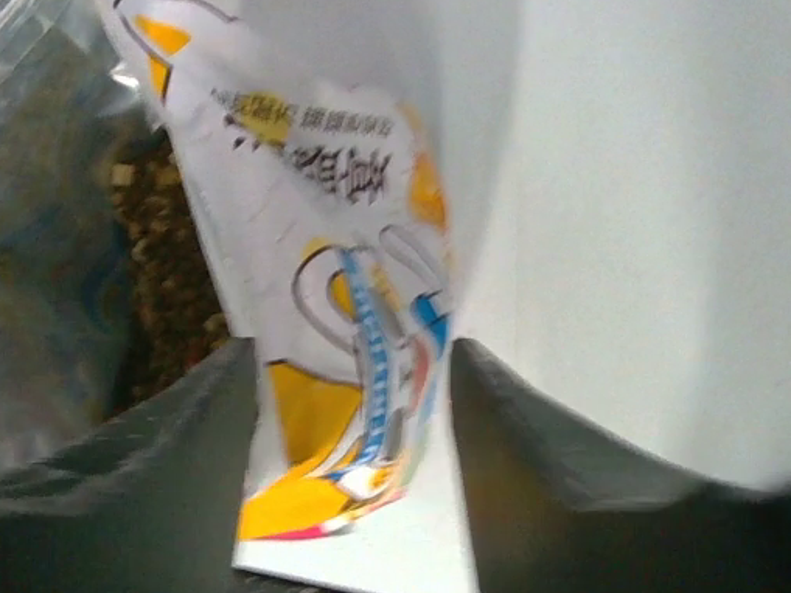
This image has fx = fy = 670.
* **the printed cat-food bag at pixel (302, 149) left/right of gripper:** left
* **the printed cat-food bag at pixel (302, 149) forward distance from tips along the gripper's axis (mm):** 121
